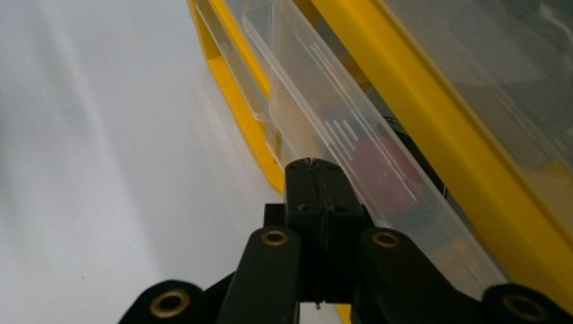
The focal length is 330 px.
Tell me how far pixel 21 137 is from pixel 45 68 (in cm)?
7.8

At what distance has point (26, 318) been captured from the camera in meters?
0.241

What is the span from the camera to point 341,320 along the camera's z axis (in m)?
0.253

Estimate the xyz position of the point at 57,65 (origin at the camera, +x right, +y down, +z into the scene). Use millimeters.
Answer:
(-234, -99, 325)

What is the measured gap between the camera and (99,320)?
0.799 feet

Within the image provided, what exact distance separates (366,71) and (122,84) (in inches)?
11.98

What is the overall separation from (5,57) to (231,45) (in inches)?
10.99

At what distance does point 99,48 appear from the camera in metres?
0.336

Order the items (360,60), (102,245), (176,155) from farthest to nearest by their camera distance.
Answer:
(176,155), (102,245), (360,60)

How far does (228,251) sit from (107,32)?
270mm

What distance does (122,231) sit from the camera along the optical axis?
26.9 cm

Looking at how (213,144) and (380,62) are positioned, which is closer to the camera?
(380,62)

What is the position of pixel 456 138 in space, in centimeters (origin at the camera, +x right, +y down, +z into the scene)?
(3.8, -0.5, 7.3)

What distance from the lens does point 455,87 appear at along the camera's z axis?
0.246 feet

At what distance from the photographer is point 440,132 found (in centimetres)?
7.4

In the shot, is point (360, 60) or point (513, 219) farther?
point (360, 60)

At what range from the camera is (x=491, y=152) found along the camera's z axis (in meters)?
0.071

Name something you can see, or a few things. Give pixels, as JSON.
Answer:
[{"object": "clear drawer", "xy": [336, 131]}]
